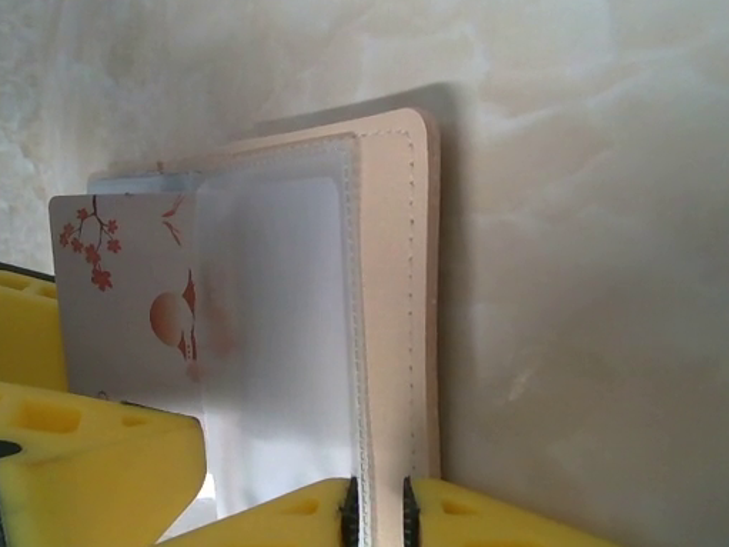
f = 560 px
> The point at (538, 539) — depth? Measure in inches.
2.7
> How do the point at (286, 163) and the point at (80, 30) compare, which is closer to the camera?
point at (286, 163)
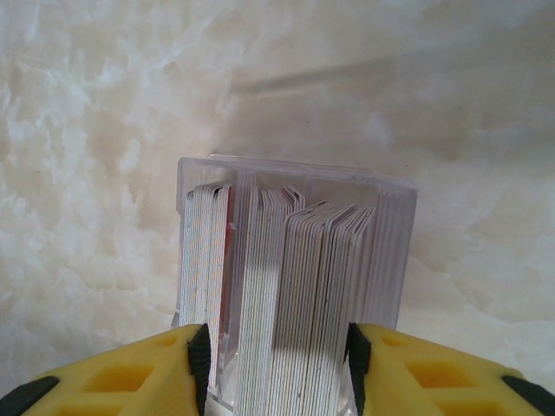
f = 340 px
> The point at (166, 37) — depth? Measure in inches.
8.0
> How do the point at (519, 149) and the point at (305, 173) compare, which is closer to the camera?
point at (519, 149)
